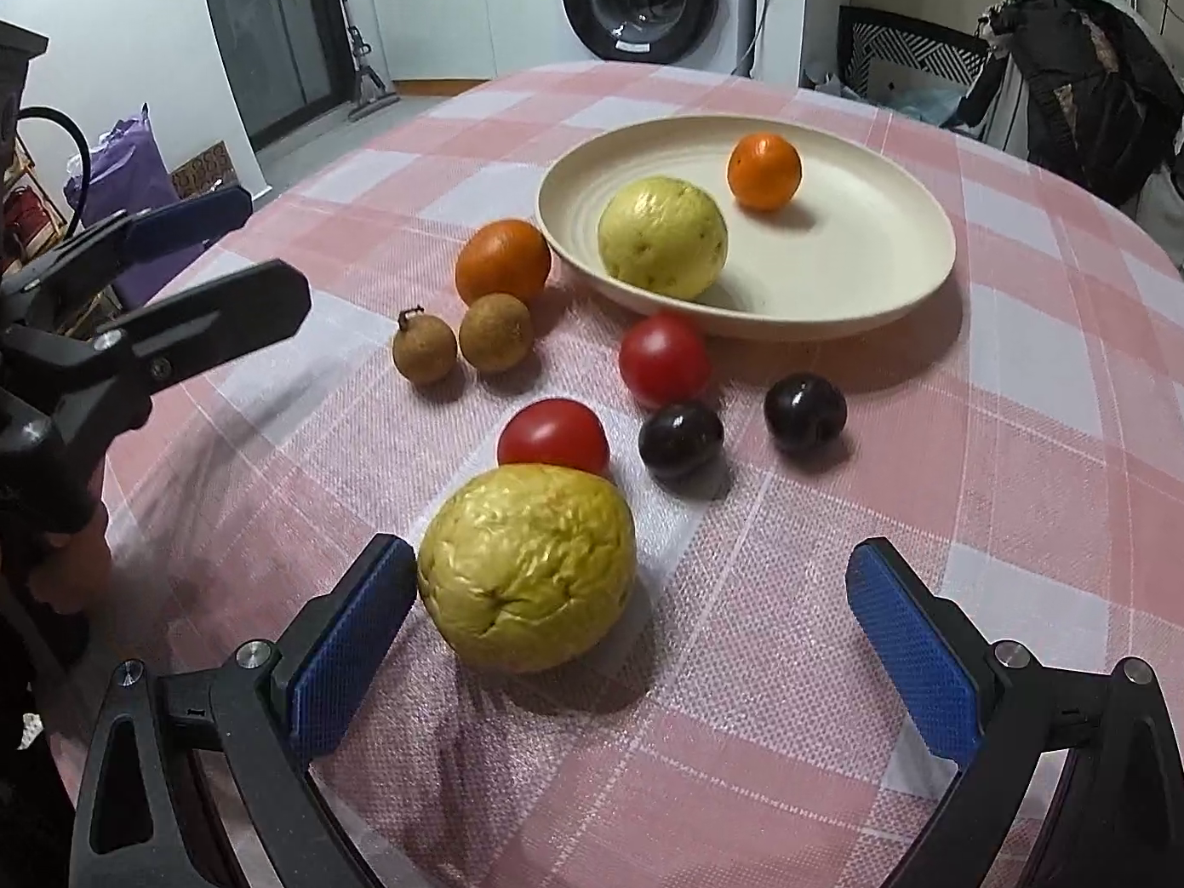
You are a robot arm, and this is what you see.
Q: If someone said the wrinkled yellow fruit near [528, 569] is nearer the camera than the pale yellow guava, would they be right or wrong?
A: Right.
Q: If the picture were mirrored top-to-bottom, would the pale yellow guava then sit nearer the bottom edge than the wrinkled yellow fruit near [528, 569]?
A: Yes.
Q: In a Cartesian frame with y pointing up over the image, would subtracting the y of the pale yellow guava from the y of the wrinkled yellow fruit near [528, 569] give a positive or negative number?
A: Negative.
